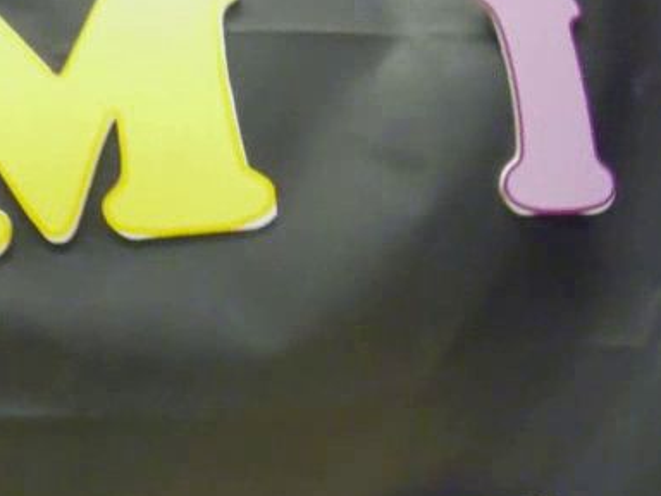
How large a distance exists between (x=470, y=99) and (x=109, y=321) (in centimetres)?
43.2

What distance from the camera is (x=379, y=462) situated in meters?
0.521

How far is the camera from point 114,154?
0.467 metres

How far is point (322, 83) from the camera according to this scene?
51.2cm

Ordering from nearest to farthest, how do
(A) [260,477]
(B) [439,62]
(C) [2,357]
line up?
(C) [2,357] < (A) [260,477] < (B) [439,62]

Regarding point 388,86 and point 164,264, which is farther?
point 388,86

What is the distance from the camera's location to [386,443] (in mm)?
520

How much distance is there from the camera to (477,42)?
1.802 ft

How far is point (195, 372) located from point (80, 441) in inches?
5.32

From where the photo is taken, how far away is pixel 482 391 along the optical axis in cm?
54.4

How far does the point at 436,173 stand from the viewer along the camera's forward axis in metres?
0.524

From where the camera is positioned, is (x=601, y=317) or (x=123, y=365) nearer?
(x=123, y=365)

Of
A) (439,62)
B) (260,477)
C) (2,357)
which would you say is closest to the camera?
(2,357)

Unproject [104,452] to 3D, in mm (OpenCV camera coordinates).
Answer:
(-206, 214, 446)

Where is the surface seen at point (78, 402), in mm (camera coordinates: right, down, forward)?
(-225, 155, 440)

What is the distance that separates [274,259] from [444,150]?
208mm

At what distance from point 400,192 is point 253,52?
0.650 ft

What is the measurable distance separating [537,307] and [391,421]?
8.07 inches

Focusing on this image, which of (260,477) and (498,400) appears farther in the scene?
(498,400)

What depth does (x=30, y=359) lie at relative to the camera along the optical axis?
16.99 inches

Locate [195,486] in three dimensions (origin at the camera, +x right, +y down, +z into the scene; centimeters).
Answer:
(-12.2, 25.8, 47.1)

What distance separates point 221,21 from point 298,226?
0.791 ft

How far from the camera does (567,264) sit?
1.834 feet
